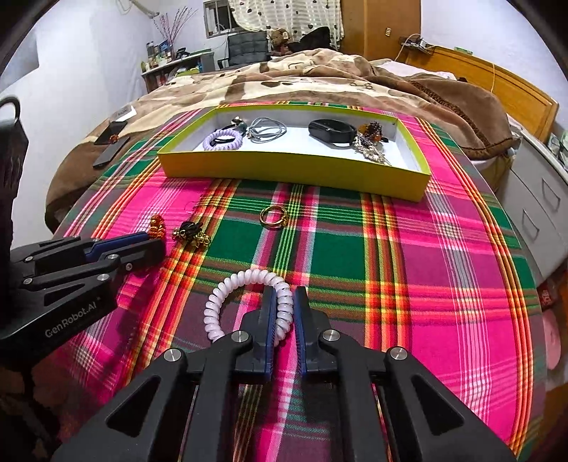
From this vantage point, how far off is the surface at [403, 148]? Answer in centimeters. 23
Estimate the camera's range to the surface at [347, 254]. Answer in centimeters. 15
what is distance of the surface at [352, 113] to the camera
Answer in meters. 0.26
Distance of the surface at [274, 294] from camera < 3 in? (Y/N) N
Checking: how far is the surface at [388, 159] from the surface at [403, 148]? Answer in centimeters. 3
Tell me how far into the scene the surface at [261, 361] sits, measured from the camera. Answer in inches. 3
